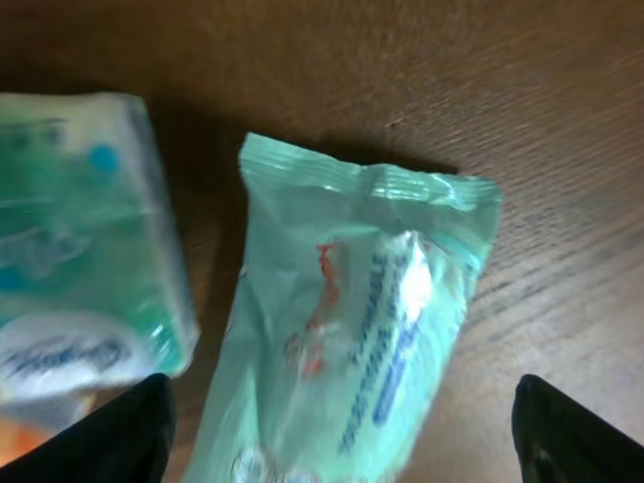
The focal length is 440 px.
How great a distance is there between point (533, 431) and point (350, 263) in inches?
1.98

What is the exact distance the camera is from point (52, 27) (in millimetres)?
120

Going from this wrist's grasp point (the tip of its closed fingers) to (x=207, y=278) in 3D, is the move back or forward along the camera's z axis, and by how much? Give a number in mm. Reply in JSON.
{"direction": "forward", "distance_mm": 50}

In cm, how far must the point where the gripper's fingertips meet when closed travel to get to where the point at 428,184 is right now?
6.1

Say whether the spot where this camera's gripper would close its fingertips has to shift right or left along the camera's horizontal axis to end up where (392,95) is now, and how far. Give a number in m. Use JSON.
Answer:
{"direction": "right", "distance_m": 0.020}

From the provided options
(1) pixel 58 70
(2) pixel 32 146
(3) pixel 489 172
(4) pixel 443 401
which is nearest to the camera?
(2) pixel 32 146

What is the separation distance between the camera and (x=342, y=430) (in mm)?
103

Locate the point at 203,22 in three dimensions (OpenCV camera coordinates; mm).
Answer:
(-34, -63, 126)

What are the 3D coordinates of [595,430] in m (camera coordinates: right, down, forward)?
(0.043, 0.030, 0.067)

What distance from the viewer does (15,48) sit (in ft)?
0.394

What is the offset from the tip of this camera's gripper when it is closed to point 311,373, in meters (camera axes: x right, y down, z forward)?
(-0.005, -0.004, 0.008)

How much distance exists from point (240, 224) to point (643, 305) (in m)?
0.173

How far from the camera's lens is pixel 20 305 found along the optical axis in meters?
0.105

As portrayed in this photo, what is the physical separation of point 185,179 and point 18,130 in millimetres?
46

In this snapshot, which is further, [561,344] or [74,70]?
[561,344]

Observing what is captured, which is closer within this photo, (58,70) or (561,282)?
(58,70)

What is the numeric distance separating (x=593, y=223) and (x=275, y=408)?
0.141 m

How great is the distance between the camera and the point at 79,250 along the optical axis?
0.105m

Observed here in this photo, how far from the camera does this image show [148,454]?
3.39 inches

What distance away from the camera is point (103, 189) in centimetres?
10.4

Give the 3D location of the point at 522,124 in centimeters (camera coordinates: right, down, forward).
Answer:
(7.1, -4.2, 15.1)

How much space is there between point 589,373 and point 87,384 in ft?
0.634

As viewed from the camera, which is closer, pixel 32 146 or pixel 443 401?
pixel 32 146

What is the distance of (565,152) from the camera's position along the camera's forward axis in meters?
0.157

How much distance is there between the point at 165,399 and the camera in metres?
0.095

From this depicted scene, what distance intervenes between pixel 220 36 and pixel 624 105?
5.72 inches

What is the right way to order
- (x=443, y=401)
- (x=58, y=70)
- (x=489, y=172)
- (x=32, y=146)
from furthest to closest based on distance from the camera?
(x=443, y=401) → (x=489, y=172) → (x=58, y=70) → (x=32, y=146)
